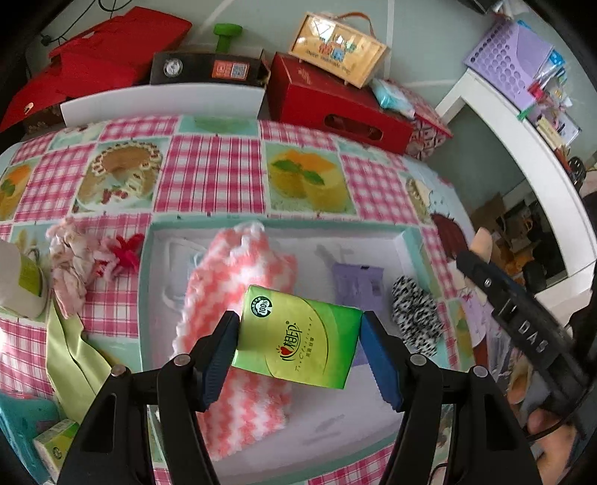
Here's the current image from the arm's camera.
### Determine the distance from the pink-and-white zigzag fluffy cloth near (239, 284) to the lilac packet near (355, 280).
Approx. 0.124 meters

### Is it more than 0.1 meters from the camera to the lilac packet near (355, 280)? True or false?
True

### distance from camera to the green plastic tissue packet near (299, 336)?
Approx. 0.106 meters

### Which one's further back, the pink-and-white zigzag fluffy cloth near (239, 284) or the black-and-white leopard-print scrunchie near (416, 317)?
The black-and-white leopard-print scrunchie

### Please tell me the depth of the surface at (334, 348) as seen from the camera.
Approx. 0.105 meters

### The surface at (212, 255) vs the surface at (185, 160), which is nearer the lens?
The surface at (212, 255)

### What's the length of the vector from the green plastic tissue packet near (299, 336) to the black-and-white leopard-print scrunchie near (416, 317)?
Approx. 0.174 meters

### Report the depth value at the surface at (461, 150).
Approx. 0.792 meters

